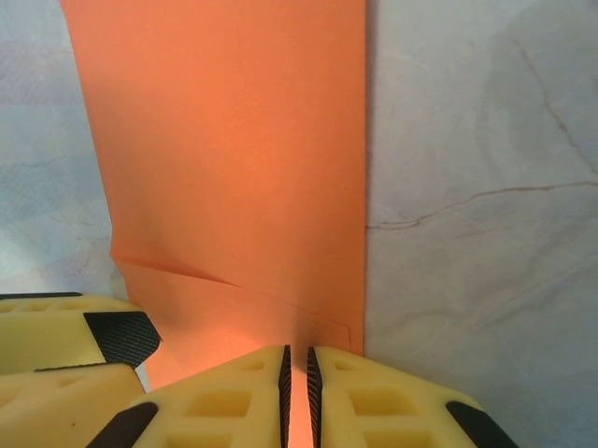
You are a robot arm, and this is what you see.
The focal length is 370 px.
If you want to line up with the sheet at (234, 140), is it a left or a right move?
left
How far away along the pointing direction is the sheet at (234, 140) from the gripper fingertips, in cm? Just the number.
1.8
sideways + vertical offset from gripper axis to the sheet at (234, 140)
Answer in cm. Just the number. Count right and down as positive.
[-1.5, -5.2]
